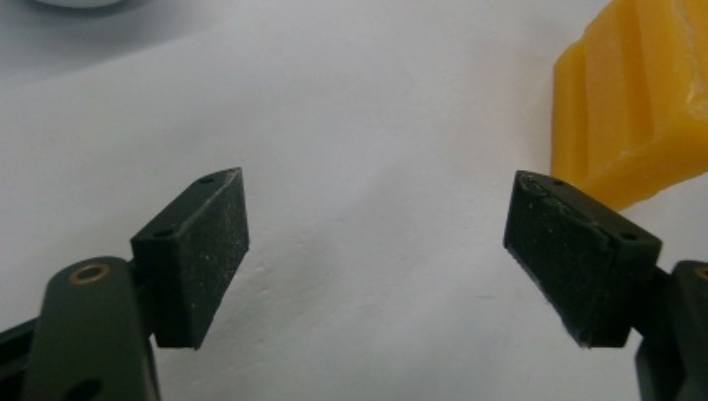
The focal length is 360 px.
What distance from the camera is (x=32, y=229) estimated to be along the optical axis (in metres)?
0.13

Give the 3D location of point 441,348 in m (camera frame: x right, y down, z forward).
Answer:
(0.033, 0.056, 0.137)

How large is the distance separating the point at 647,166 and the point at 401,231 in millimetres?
97

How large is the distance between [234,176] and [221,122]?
7.3 cm

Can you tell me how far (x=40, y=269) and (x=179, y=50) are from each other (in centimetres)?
11.3

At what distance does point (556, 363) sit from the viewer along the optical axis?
0.468 feet

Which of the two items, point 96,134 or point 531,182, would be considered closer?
point 531,182

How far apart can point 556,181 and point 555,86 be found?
0.491 feet

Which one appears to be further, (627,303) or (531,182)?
(531,182)

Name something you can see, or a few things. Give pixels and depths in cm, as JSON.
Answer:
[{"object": "orange block", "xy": [635, 101], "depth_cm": 14.5}]

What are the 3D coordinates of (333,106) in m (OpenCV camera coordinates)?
(-0.010, -0.047, 0.179)

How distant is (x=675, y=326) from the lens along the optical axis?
0.06 metres

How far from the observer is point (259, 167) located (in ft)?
0.51

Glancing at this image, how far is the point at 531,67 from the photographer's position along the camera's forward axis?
0.728 feet

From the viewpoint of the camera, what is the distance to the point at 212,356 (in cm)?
12.1

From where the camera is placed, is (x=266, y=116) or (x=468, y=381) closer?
(x=468, y=381)

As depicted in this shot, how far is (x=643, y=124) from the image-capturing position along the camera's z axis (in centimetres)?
13.7

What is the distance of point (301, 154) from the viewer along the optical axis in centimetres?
16.3
